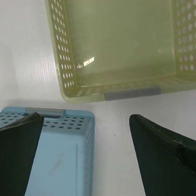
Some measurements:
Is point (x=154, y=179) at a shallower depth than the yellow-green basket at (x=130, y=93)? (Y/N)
Y.
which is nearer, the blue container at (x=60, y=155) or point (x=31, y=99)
blue container at (x=60, y=155)
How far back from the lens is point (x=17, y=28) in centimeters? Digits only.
30.8
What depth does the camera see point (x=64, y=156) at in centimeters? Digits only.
25.9
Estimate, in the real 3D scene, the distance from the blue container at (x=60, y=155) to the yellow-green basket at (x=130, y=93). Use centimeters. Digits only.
14.9
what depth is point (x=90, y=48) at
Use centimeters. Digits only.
31.0
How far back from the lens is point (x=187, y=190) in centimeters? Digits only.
7.1
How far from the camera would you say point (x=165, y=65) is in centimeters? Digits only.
31.0
